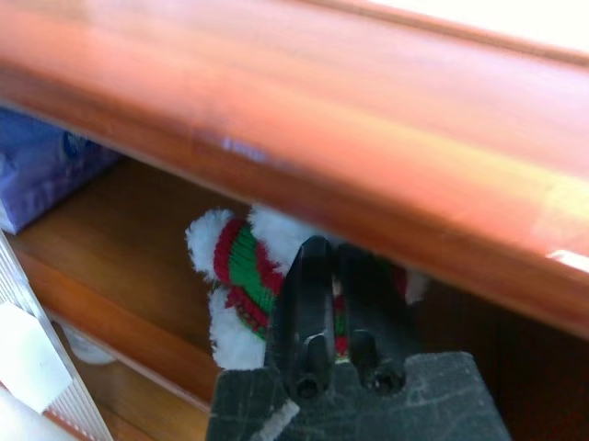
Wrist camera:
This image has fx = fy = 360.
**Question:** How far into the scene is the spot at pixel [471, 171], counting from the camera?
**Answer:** roughly 6.0 centimeters

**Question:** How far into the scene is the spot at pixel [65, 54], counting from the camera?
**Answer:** roughly 8.7 centimeters

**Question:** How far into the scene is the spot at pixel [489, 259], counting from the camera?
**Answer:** roughly 6.2 centimeters

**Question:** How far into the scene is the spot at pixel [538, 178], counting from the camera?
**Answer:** roughly 5.9 centimeters

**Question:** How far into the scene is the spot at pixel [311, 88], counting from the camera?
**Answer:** roughly 6.9 centimeters

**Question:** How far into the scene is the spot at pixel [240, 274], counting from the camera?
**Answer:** roughly 13.6 centimeters

